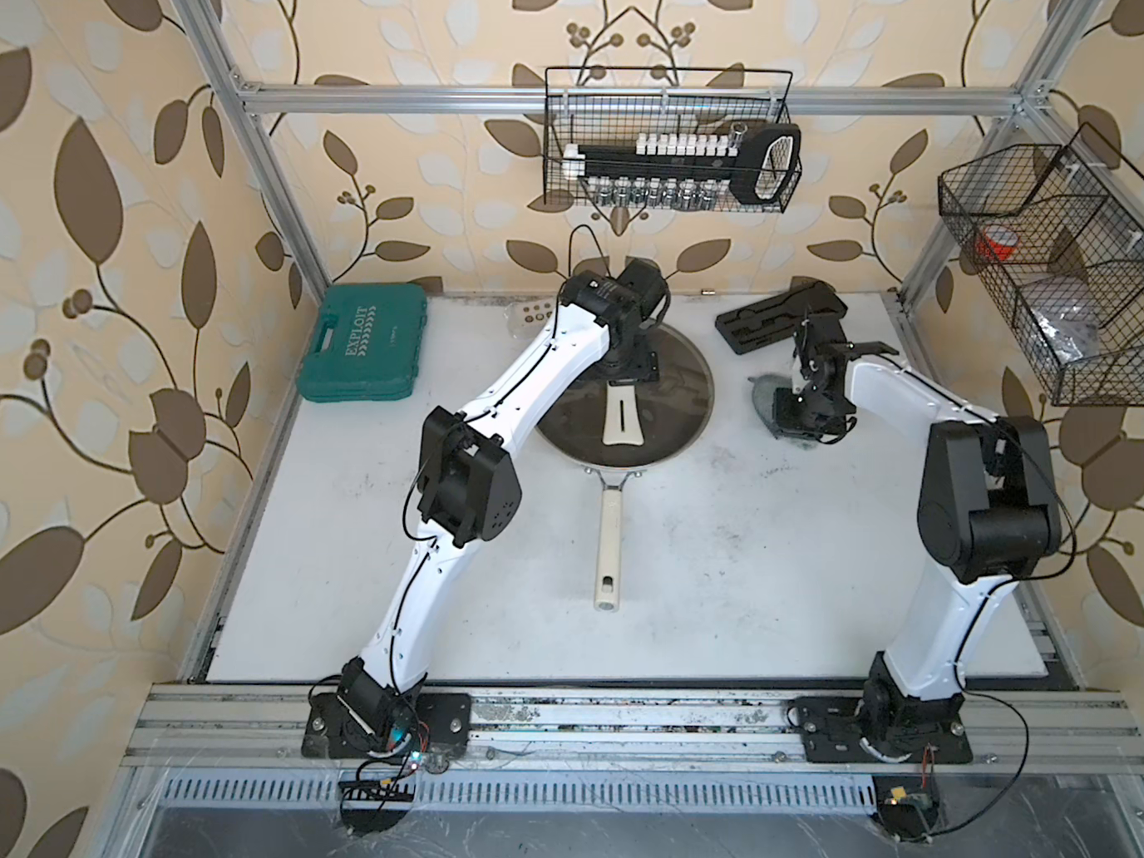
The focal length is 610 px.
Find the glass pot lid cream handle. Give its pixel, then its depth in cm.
(613, 425), 87.0 cm
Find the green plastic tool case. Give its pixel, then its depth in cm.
(371, 338), 109.2 cm
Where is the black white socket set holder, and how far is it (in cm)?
(660, 171), 87.2 cm
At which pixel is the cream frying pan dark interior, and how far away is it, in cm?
(611, 469), 91.0 cm
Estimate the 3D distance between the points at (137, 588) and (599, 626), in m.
0.585
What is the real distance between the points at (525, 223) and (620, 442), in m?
0.479
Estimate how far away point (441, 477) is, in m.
0.605
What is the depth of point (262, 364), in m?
1.027
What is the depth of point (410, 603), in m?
0.632
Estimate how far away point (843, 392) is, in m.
0.720
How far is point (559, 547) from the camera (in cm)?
89.8
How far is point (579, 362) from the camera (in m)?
0.652
